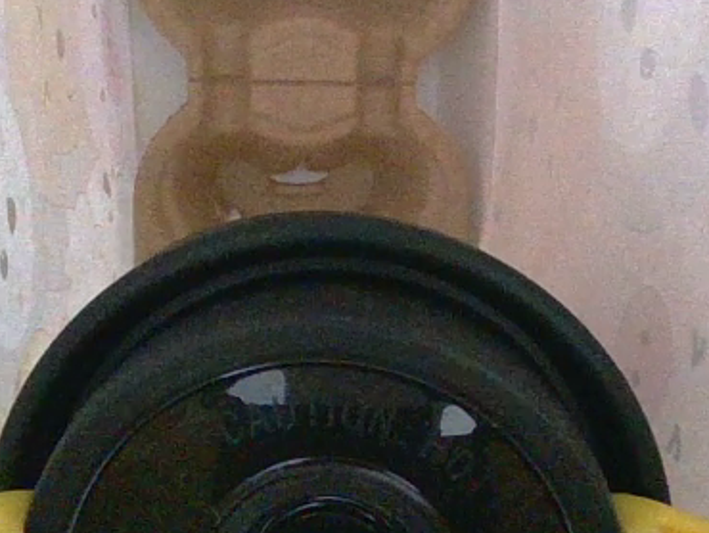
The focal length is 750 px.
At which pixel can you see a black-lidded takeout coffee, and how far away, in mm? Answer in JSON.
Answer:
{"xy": [317, 532], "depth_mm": 83}

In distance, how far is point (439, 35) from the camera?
23.4cm

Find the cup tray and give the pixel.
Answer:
(297, 52)

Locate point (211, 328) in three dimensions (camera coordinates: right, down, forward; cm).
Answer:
(-1.6, 0.7, 8.2)

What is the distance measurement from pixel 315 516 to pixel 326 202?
0.597 feet

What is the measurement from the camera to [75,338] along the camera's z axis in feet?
0.306

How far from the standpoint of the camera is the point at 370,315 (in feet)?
0.273

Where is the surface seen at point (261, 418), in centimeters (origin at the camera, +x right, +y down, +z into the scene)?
(-1.0, 1.7, 8.1)

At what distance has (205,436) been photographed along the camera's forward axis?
0.264ft

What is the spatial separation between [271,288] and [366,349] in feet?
0.059

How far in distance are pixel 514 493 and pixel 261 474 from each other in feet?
0.090

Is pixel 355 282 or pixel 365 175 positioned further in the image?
pixel 365 175

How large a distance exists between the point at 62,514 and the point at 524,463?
4.9cm

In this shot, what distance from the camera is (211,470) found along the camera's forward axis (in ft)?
0.265

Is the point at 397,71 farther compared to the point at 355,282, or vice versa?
the point at 397,71

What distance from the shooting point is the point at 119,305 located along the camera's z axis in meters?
0.093

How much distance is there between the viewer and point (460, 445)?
0.268 ft

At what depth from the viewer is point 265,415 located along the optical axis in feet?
0.267
